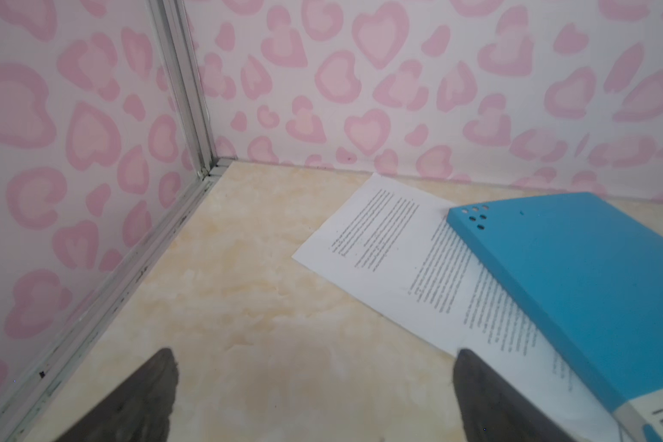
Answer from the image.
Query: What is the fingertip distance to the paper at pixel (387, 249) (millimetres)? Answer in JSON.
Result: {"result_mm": 267}
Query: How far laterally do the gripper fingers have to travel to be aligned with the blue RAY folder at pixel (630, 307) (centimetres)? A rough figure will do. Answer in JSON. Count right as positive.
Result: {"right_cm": 30}
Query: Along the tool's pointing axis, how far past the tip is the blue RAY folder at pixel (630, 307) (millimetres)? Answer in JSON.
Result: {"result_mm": 133}
